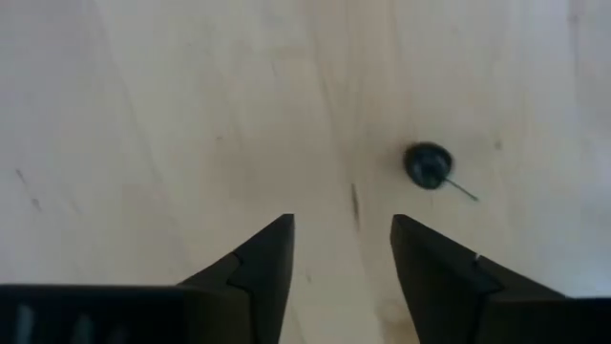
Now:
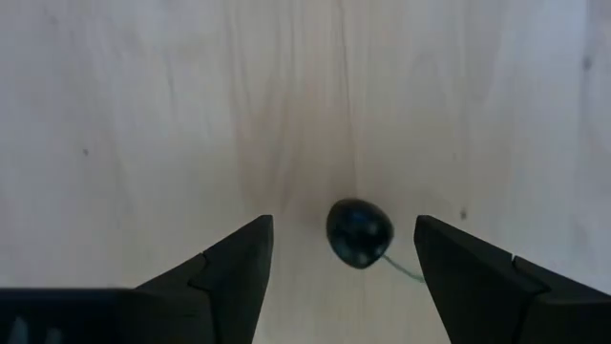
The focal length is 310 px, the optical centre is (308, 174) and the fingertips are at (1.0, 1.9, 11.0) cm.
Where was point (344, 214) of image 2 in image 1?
[415, 153]
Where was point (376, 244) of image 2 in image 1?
[441, 170]
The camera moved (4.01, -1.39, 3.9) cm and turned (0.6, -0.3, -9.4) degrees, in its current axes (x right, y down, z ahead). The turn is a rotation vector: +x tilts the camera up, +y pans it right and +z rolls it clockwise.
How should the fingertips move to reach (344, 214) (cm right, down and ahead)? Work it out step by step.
Match in image 1: (415, 153)
Lens distortion: small
With the camera's turn undone = (415, 153) rotated by (-0.6, 0.3, 9.4) degrees = (419, 174)
Shift in x = 419 − 344 = 75 px
Pixels from centre = 419 − 308 = 111 px
Depth = (focal length × move right − pixels from centre × move ahead) ÷ shift = (310 × 4.01 − 111 × 3.9) ÷ 75 = (1243.1 − 432.9) ÷ 75 = 810.2 ÷ 75 = 10.8 cm
Right of the camera = (x − centre x) × depth ÷ focal length = (344 − 308) × 10.8 ÷ 310 = 1.3 cm
Down from the camera = (y − centre y) × depth ÷ focal length = (214 − 174) × 10.8 ÷ 310 = 1.4 cm
From the fingertips = (right, down, depth) − fingertips = (1.3, 1.4, 10.8) − (1.0, 1.9, 11.0) = (0.3, -0.5, -0.2) cm
Between the fingers? yes
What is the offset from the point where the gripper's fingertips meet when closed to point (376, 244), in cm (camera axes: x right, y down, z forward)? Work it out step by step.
Match in image 1: (441, 170)
Lens distortion: small
With the camera's turn undone = (441, 170) rotated by (-0.6, 0.3, 9.4) degrees = (442, 195)
Shift in x = 442 − 376 = 66 px
Pixels from centre = 442 − 308 = 134 px
Depth = (focal length × move right − pixels from centre × move ahead) ÷ shift = (310 × 4.01 − 134 × 3.9) ÷ 66 = (1243.1 − 522.6) ÷ 66 = 720.5 ÷ 66 = 10.9 cm
Right of the camera = (x − centre x) × depth ÷ focal length = (376 − 308) × 10.9 ÷ 310 = 2.4 cm
Down from the camera = (y − centre y) × depth ÷ focal length = (244 − 174) × 10.9 ÷ 310 = 2.5 cm
From the fingertips = (right, down, depth) − fingertips = (2.4, 2.5, 10.9) − (1.0, 1.9, 11.0) = (1.4, 0.6, -0.1) cm
Between the fingers? yes
